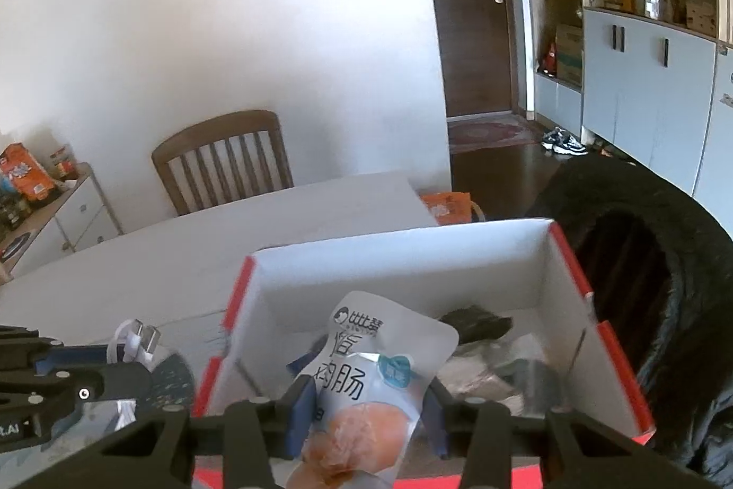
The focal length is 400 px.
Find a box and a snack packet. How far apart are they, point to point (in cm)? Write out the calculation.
Box: at (570, 37), depth ≈ 188.8 cm
Snack packet: at (378, 360), depth ≈ 13.9 cm
Difference across the image ≈ 207.2 cm
Depth difference = 188.8 - 13.9 = 174.9 cm
Straight-line distance = sqrt(difference across the image^2 + depth difference^2) = sqrt(207.2^2 + 174.9^2) = 271.1 cm
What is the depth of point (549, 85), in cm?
234.6
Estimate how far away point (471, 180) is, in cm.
218.2
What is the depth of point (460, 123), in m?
2.780
